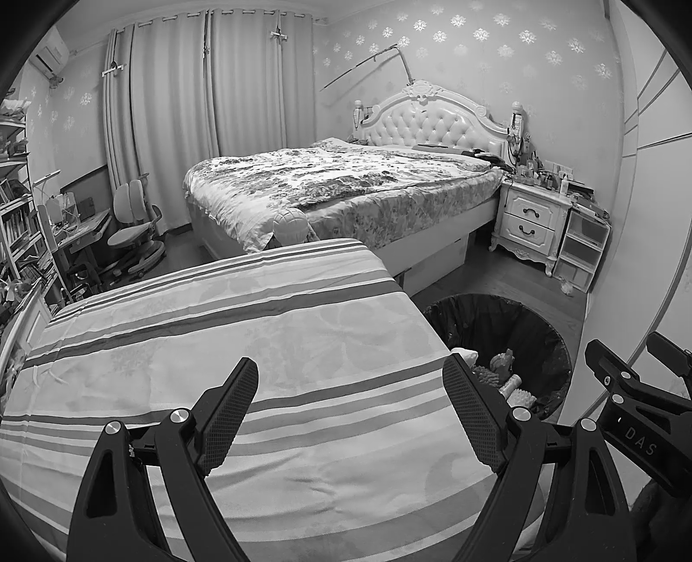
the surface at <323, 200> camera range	74 cm
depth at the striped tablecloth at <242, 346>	27 cm
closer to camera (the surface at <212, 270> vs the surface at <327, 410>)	the surface at <327, 410>
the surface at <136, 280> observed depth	164 cm
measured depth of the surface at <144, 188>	174 cm
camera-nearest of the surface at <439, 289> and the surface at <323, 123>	the surface at <439, 289>
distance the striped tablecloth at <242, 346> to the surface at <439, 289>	130 cm
